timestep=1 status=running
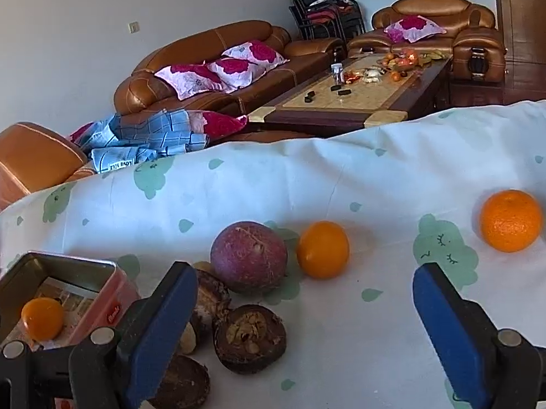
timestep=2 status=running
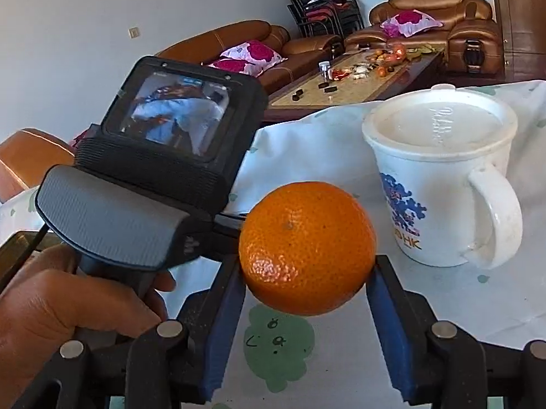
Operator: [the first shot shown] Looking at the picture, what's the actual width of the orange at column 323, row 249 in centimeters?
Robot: Just about 3.7cm.
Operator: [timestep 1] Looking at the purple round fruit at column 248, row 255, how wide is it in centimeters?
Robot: I'd put it at 5.1cm.
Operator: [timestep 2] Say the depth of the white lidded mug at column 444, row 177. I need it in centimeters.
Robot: Somewhere near 17.1cm.
